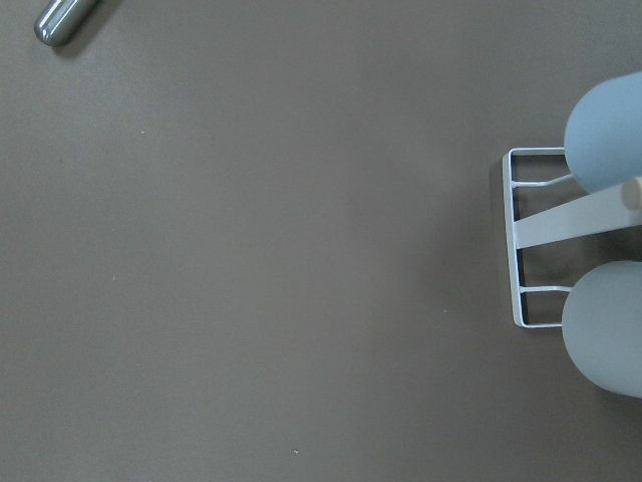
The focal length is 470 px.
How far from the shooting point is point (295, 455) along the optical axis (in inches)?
13.56

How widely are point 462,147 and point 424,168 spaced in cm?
3.4

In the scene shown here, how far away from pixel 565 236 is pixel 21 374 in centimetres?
39.5

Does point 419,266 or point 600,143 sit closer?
point 600,143

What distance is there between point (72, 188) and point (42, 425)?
0.184m

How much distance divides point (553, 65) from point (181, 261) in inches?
12.95

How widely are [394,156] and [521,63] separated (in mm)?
124

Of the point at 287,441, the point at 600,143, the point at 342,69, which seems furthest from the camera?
the point at 342,69

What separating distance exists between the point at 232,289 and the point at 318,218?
0.086 metres

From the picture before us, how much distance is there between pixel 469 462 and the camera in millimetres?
339

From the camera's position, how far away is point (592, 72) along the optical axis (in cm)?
36.4

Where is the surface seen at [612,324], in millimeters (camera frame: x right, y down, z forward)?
(138, 38, 221)

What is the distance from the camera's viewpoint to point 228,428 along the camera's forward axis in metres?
0.348

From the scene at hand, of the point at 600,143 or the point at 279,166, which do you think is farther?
the point at 279,166

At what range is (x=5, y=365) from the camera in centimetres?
35.9

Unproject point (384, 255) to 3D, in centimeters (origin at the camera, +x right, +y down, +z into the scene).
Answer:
(4.8, 0.9, 35.7)

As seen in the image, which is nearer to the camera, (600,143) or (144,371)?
(600,143)

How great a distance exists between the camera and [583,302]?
0.242 metres

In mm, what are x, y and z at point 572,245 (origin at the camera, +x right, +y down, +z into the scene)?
(188, 1, 350)

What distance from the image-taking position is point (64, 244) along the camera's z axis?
366mm

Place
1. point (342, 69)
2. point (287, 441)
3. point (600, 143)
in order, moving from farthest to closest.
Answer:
point (342, 69), point (287, 441), point (600, 143)

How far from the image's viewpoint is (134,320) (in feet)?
1.176

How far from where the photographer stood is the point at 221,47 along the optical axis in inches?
14.84
